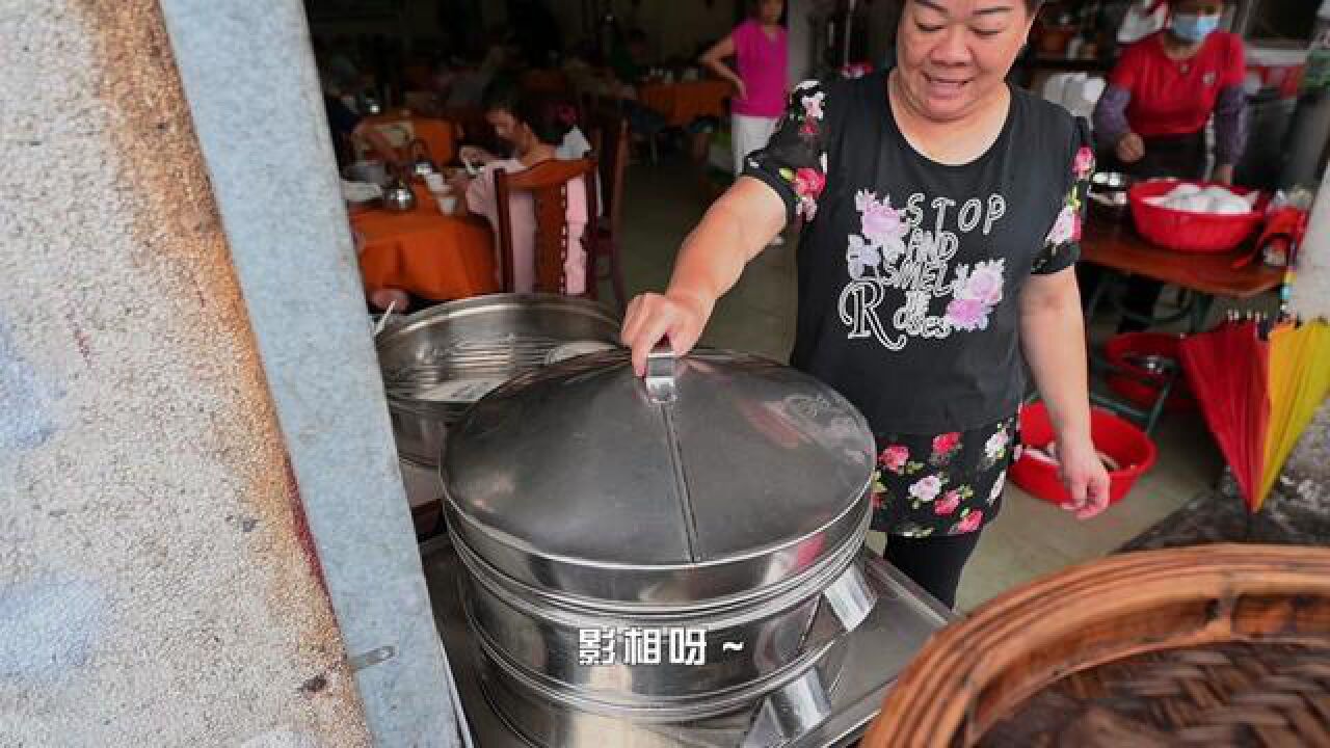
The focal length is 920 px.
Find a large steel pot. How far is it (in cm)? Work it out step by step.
Position in the image: (657, 538)
Edge pixels: (461, 554), (865, 518)
Apparent size = √((865 − 461)² + (554 − 518)²) = 406 px
Physical size ≈ 36.4 cm
Depth = focal length × physical size ÷ apparent size = 920 × 36.4 ÷ 406 = 82.5 cm
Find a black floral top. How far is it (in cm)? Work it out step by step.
Position in the image: (925, 283)
Edge pixels: (884, 71), (949, 530)
Apparent size = √((949 − 884)² + (530 − 71)²) = 464 px
Physical size ≈ 60.8 cm
Depth = focal length × physical size ÷ apparent size = 920 × 60.8 ÷ 464 = 120.6 cm
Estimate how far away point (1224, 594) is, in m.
0.752
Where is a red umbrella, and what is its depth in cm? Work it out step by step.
Position in the image: (1233, 396)
Edge pixels: (1221, 323), (1254, 510)
Apparent size = √((1254 − 1221)² + (510 − 323)²) = 190 px
Physical size ≈ 48.4 cm
Depth = focal length × physical size ÷ apparent size = 920 × 48.4 ÷ 190 = 234.4 cm
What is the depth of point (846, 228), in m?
1.189
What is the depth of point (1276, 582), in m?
0.754
